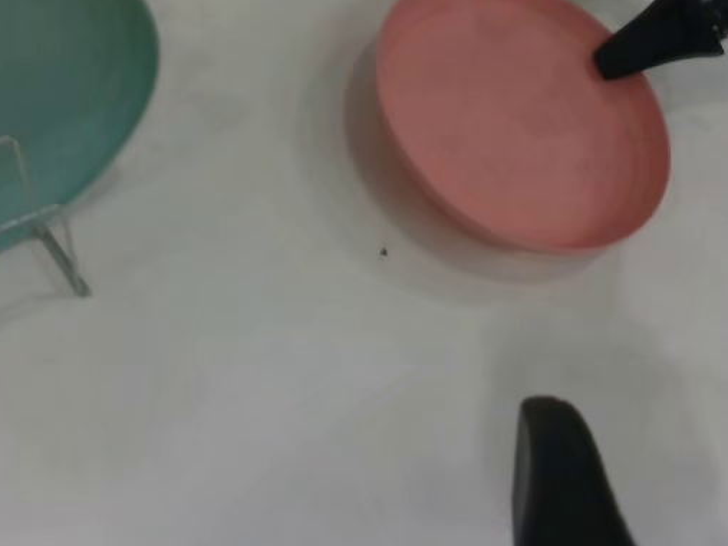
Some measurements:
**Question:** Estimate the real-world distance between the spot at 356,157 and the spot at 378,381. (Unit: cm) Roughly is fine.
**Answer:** I get 14 cm.

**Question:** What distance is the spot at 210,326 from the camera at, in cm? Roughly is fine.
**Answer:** Maybe 45 cm.

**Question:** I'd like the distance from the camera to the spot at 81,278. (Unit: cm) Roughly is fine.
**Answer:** It's roughly 44 cm from the lens.

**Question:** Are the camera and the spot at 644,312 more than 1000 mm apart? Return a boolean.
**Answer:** False

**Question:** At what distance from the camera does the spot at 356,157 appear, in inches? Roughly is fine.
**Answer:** The camera is 21 in from the spot at 356,157.

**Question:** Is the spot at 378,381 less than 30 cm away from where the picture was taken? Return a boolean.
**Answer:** False

